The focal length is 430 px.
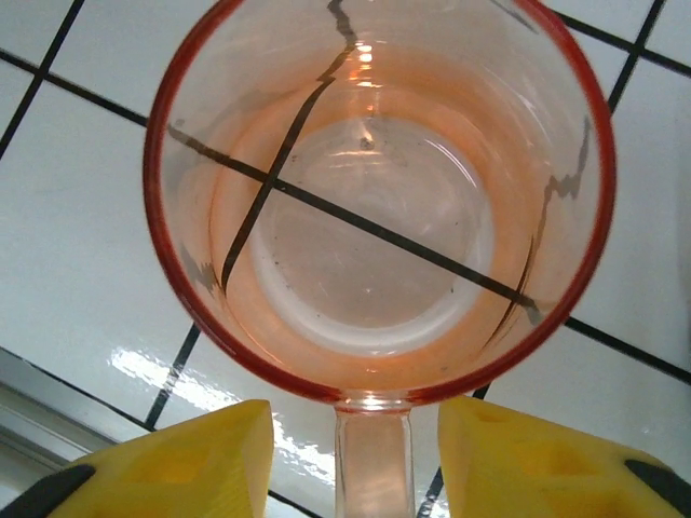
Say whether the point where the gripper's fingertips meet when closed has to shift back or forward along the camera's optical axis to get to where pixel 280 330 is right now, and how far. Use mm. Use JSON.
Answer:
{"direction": "forward", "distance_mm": 57}

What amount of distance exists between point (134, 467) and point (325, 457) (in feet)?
0.31

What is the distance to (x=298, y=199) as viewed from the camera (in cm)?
15.5

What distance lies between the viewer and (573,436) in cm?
6.9

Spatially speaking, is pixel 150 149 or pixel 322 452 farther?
pixel 322 452

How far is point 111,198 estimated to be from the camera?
0.519ft

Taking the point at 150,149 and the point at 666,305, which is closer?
the point at 150,149

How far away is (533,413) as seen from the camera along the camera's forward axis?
146 mm

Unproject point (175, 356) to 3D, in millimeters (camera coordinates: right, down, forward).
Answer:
(-61, 33, 153)

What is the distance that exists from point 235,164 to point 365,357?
3.31 inches

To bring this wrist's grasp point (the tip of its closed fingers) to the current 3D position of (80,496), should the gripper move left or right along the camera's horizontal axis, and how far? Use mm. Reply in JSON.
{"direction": "left", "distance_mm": 38}

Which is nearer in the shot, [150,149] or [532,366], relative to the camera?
[150,149]

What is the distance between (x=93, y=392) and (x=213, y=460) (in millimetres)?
114

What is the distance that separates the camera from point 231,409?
0.08 m

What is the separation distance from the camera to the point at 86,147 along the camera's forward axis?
16.0cm

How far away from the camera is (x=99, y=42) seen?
163 mm

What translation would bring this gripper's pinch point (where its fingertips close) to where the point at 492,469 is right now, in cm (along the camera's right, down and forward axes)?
(1.9, -0.4, -3.2)

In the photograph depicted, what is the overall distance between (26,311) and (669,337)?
0.23 meters

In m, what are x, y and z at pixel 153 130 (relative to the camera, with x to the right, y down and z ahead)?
(-0.031, -0.021, 0.068)

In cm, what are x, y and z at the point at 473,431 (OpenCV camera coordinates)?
(2.2, 2.8, 7.2)

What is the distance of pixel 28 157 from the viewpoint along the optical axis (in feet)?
0.53

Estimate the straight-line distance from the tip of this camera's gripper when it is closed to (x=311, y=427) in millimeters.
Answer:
61

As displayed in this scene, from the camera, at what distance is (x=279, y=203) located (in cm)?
15.5

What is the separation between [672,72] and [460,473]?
16.2cm

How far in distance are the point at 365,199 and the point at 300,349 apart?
0.189 feet
